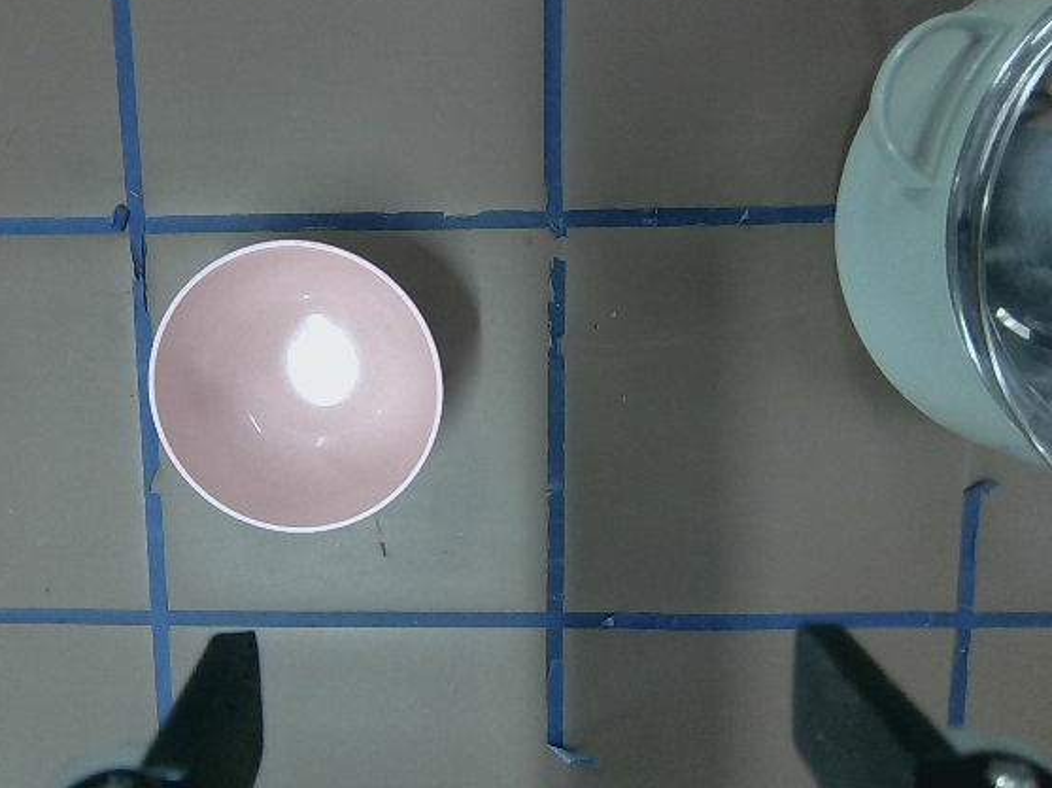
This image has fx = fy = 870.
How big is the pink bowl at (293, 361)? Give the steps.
Real size ≈ 14.7 cm
Opposite edges: (150, 385), (441, 385)
Size in the image = 441 - 150 = 291 px
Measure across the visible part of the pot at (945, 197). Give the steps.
Real size ≈ 19.5 cm
Opposite edges: (943, 16), (943, 424)
Size in the image = 424 - 16 = 408 px
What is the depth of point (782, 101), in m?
0.475
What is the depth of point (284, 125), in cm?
48.7
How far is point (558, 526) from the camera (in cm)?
51.5
